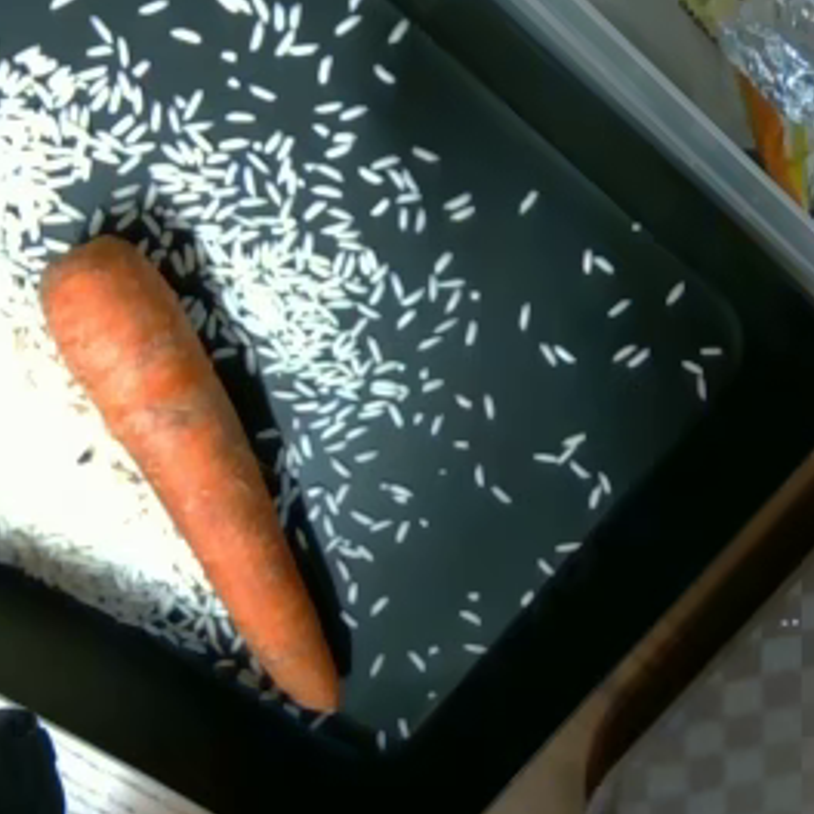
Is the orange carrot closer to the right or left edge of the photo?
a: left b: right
a
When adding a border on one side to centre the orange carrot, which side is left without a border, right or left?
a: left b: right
b
